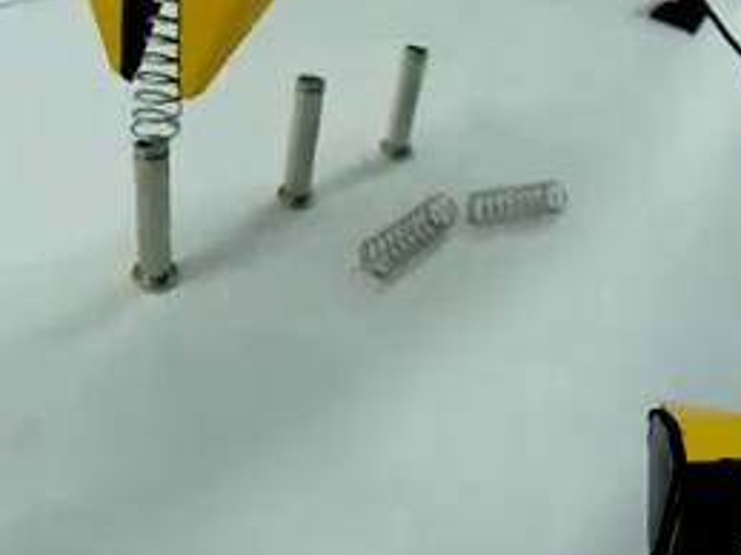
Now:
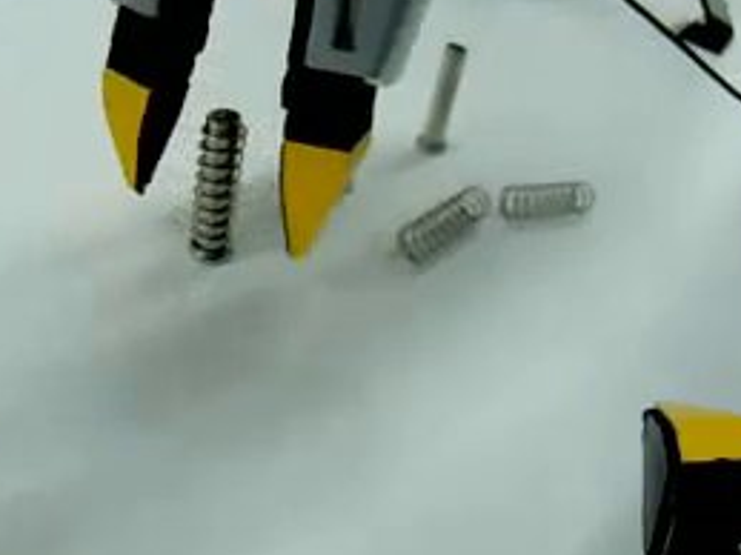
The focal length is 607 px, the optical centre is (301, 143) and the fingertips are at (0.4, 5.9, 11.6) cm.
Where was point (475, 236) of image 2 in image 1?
[443, 246]
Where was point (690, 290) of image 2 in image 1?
[669, 286]
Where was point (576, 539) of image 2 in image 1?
[569, 539]
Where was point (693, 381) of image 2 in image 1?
[677, 381]
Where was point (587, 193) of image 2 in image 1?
[560, 193]
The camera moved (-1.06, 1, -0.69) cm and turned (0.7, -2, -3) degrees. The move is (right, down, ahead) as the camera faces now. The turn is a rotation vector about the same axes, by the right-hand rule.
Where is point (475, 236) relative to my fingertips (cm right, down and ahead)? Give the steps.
Same point in image 1: (443, 246)
Lens distortion: small
Without the rotation = (443, 246) rotated by (-0.7, 2, 3) degrees = (460, 263)
Shift in y = 263 - 236 = 27 px
Pixels from centre = 263 - 143 = 120 px
Depth = (focal length * move down - pixels from centre * move ahead) / shift = (607 * 1 - 120 * (-0.69)) / 27 = (607 - (-82.8)) / 27 = 689.8 / 27 = 25.5 cm
Right of the camera ≈ 7.6 cm
Down from the camera ≈ 4.1 cm
Offset = (right, down, depth) - fingertips = (7.6, 4.1, 25.5) - (0.4, 5.9, 11.6) = (7.2, -1.8, 13.9) cm
Would closing now pinch that exact spot? no
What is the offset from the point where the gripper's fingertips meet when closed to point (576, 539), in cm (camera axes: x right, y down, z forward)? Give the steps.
Same point in image 1: (569, 539)
Lens distortion: too large to triangulate
Estimated depth ≈ 13.5 cm
Right of the camera ≈ 8.0 cm
Down from the camera ≈ 11.5 cm
Offset = (right, down, depth) - fingertips = (8.0, 11.5, 13.5) - (0.4, 5.9, 11.6) = (7.6, 5.6, 1.9) cm
Would closing now pinch that exact spot? no
